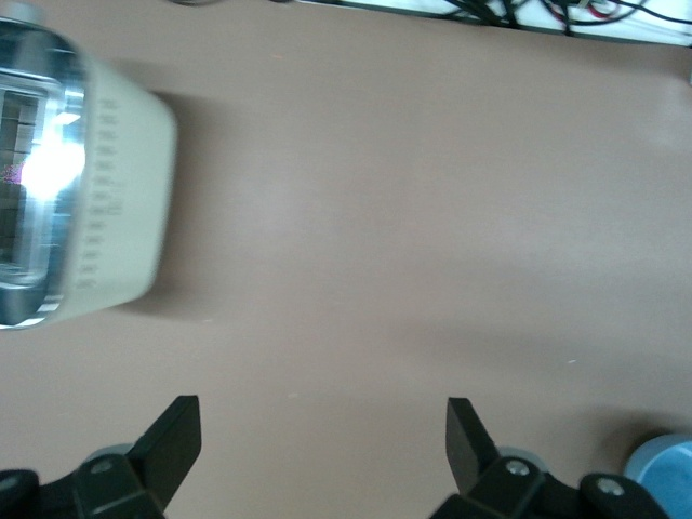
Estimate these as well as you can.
(1) Camera-to-point <560, 343> range?
A) 14 in B) 20 in C) 28 in
Solution: B
(2) What's the distance from my viewpoint to point <146, 364>?
A) 12 in B) 62 in C) 21 in D) 36 in
Solution: C
(3) I'd like the distance from the camera to point <278, 140>.
A) 20 in B) 42 in
Solution: A
(4) What depth would a depth sensor at the camera report for point <386, 468>?
A) 3 in B) 10 in C) 20 in D) 5 in
Solution: C
(5) Check whether the distance from the camera to point <643, 204> is below 10 in.
A) Yes B) No
Solution: B
